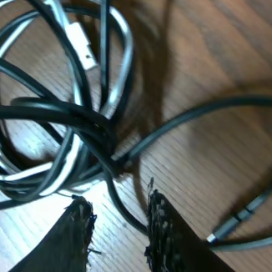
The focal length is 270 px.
* **offset from gripper axis to the knot at column 103, row 142 (centimeters):** 0.5 to the left / 1.1 up
* **fingertips to the knot at column 103, row 142 along approach axis (centimeters):** 3.6
* **the small plug at column 241, row 217 horizontal side vs hand:** right
* **approach-axis distance from fingertips to the small plug at column 241, row 217 (centimeters):** 4.0
